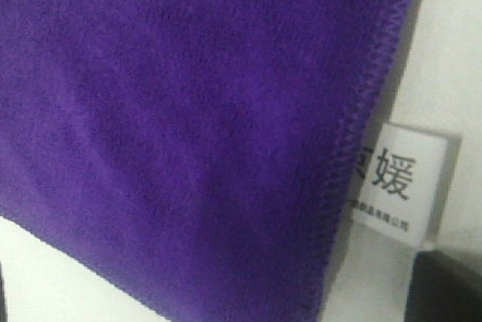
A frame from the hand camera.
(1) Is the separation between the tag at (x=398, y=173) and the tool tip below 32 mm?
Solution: No
